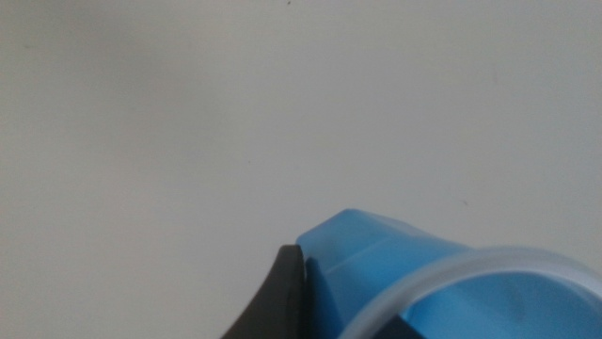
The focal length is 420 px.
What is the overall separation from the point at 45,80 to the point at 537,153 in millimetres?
244

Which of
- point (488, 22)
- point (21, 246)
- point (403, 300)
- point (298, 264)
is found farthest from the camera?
point (488, 22)

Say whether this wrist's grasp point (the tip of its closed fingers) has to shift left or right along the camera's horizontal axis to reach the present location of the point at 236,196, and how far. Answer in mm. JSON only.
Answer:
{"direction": "left", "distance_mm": 37}

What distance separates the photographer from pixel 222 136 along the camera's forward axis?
0.20 meters

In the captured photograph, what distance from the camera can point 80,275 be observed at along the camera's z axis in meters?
0.20

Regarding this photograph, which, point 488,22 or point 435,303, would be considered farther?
point 488,22

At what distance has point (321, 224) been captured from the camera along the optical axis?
0.21m

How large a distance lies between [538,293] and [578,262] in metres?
0.04

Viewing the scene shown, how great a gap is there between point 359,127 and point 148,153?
10.2 cm

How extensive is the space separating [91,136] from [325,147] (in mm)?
108

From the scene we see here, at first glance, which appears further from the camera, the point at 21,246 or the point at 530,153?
the point at 530,153

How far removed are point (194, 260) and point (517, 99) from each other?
0.606 feet

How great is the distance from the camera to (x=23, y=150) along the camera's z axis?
0.19 metres

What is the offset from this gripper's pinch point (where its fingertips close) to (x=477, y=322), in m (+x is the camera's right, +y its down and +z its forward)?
(0.066, 0.032, 0.054)

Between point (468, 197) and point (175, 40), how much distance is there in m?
0.17

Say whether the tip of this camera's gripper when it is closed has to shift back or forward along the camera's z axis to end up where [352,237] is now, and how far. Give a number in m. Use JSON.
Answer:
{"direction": "forward", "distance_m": 0.084}

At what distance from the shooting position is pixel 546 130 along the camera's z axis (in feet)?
0.75

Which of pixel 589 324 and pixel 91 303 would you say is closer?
pixel 91 303

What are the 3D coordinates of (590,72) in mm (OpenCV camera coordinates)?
(154, -53, 231)

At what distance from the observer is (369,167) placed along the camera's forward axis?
215 millimetres

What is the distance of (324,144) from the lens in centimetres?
21.0

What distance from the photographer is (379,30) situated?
0.691ft

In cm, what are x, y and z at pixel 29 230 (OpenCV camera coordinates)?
(-12.3, 2.6, 19.1)

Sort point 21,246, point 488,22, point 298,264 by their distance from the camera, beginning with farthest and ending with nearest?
point 488,22 > point 21,246 > point 298,264

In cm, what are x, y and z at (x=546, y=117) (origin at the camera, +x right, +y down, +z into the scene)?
(12.9, -2.9, 22.9)

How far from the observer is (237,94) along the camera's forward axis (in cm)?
20.2

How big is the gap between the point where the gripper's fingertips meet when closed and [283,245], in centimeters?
9.1
